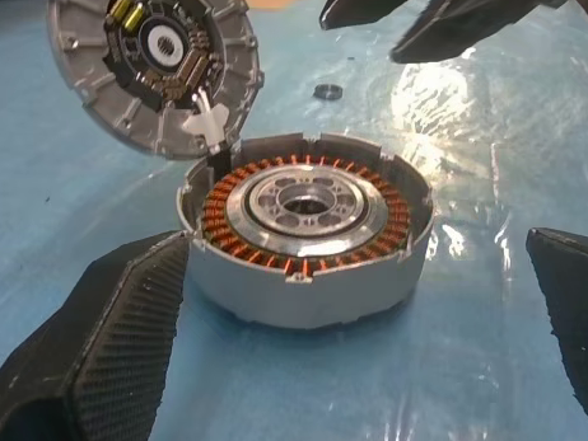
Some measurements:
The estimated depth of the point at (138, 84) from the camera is 0.18 metres.
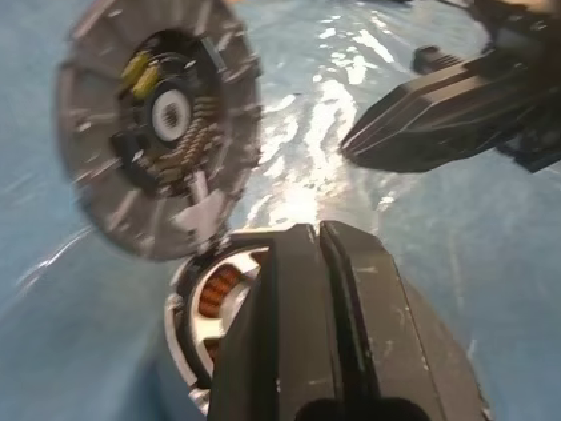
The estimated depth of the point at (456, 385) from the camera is 0.06 metres.
